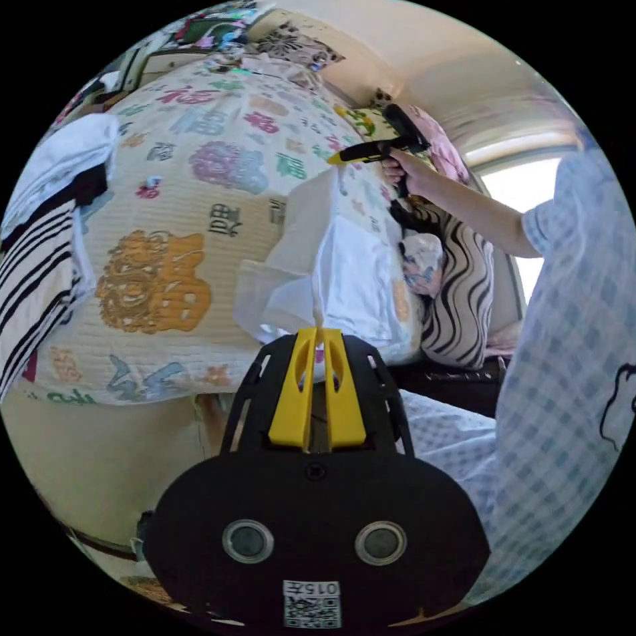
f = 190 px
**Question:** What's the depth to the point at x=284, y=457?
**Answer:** roughly 4.8 cm

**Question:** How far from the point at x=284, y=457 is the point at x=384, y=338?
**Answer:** roughly 57.8 cm

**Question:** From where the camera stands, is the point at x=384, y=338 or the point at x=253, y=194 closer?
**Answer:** the point at x=253, y=194

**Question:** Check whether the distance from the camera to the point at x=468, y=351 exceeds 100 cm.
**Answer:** nope

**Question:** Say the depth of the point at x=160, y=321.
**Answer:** roughly 23.6 cm

